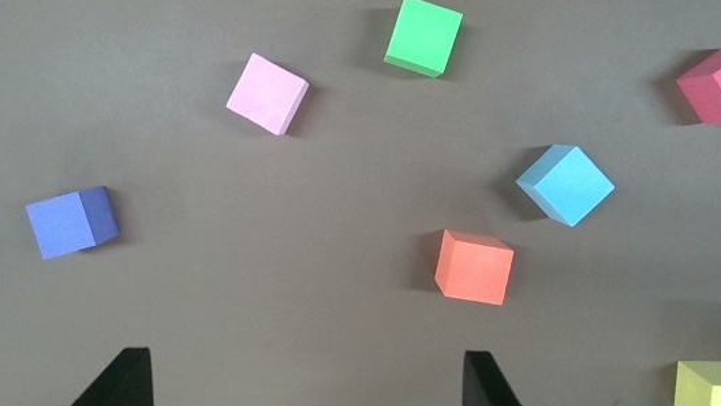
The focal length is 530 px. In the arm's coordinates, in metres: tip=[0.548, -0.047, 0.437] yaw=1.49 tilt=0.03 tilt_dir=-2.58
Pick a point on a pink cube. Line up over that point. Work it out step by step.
Pink cube: pixel (268, 93)
Going straight down, the gripper lands at: (338, 209)
Error right in the image ≈ -0.067 m
Error up in the image ≈ 0.127 m
Image right, in the arm's axes = (cos(yaw), sin(yaw)) = (cos(1.49), sin(1.49)) = (0.081, 0.997)
Image up, in the arm's axes = (-sin(yaw), cos(yaw)) = (-0.997, 0.081)
Move = error right × image right + error up × image up = -0.067 × (0.081, 0.997) + 0.127 × (-0.997, 0.081) = (-0.132, -0.057) m
New position = tip + move = (0.548, -0.047) + (-0.132, -0.057) = (0.416, -0.104) m
Distance to move = √((-0.132)² + (-0.057)²) = 0.144 m
Lined up to begin with (within 0.02 m)? 0.144 ≥ 0.02, so no
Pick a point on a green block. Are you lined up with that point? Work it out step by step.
Green block: pixel (425, 32)
Going straight down, the gripper lands at: (338, 209)
Error right in the image ≈ 0.091 m
Error up in the image ≈ 0.184 m
Image right, in the arm's axes = (cos(yaw), sin(yaw)) = (cos(1.49), sin(1.49)) = (0.081, 0.997)
Image up, in the arm's axes = (-sin(yaw), cos(yaw)) = (-0.997, 0.081)
Move = error right × image right + error up × image up = 0.091 × (0.081, 0.997) + 0.184 × (-0.997, 0.081) = (-0.176, 0.106) m
New position = tip + move = (0.548, -0.047) + (-0.176, 0.106) = (0.372, 0.059) m
Distance to move = √((-0.176)² + 0.106²) = 0.205 m
Lined up (within 0.02 m)? 0.205 ≥ 0.02, so no
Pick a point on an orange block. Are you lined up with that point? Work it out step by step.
Orange block: pixel (474, 267)
Going straight down, the gripper lands at: (338, 209)
Error right in the image ≈ 0.141 m
Error up in the image ≈ -0.055 m
Image right, in the arm's axes = (cos(yaw), sin(yaw)) = (cos(1.49), sin(1.49)) = (0.081, 0.997)
Image up, in the arm's axes = (-sin(yaw), cos(yaw)) = (-0.997, 0.081)
Move = error right × image right + error up × image up = 0.141 × (0.081, 0.997) + (-0.055) × (-0.997, 0.081) = (0.066, 0.136) m
New position = tip + move = (0.548, -0.047) + (0.066, 0.136) = (0.614, 0.089) m
Distance to move = √(0.066² + 0.136²) = 0.151 m
Lined up (within 0.02 m)? 0.151 ≥ 0.02, so no
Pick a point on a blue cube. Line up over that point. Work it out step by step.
Blue cube: pixel (564, 182)
Going straight down, the gripper lands at: (338, 209)
Error right in the image ≈ 0.232 m
Error up in the image ≈ 0.032 m
Image right, in the arm's axes = (cos(yaw), sin(yaw)) = (cos(1.49), sin(1.49)) = (0.081, 0.997)
Image up, in the arm's axes = (-sin(yaw), cos(yaw)) = (-0.997, 0.081)
Move = error right × image right + error up × image up = 0.232 × (0.081, 0.997) + 0.032 × (-0.997, 0.081) = (-0.013, 0.234) m
New position = tip + move = (0.548, -0.047) + (-0.013, 0.234) = (0.535, 0.187) m
Distance to move = √((-0.013)² + 0.234²) = 0.234 m
Lined up to begin with (within 0.02 m)? 0.234 ≥ 0.02, so no
